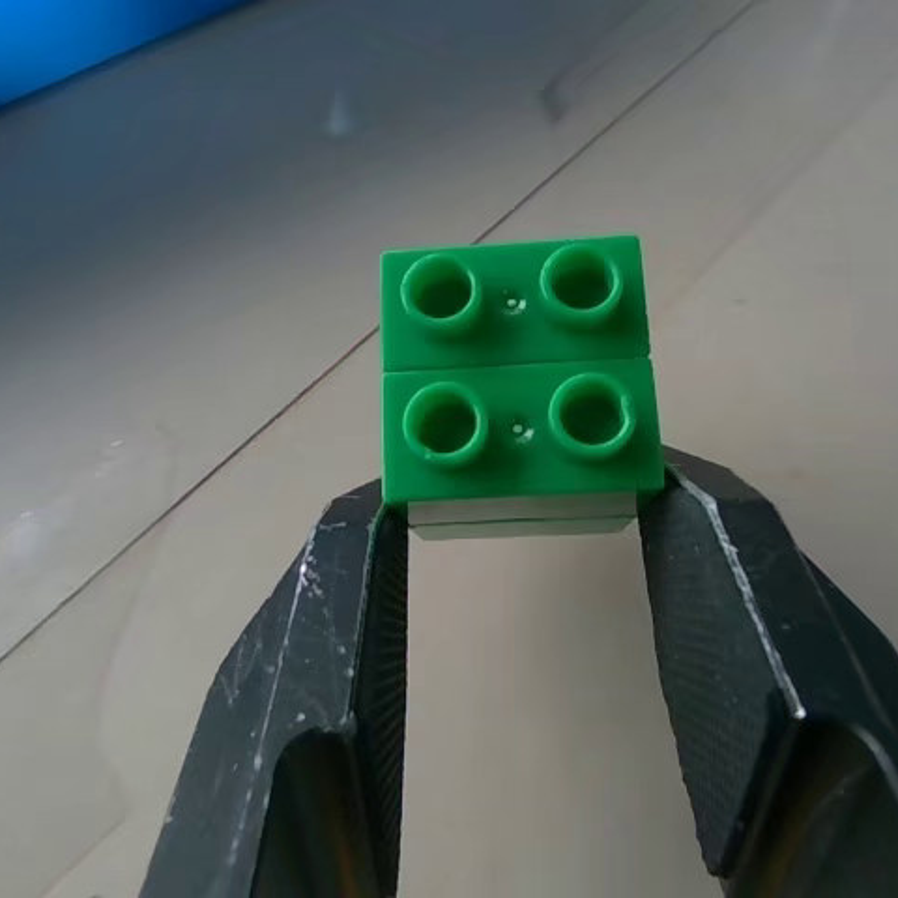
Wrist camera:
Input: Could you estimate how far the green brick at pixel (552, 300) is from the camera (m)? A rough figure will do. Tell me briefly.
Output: The distance from the camera to the green brick at pixel (552, 300) is 0.09 metres.
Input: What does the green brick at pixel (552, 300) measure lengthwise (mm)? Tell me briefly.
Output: End to end, the green brick at pixel (552, 300) spans about 32 millimetres.
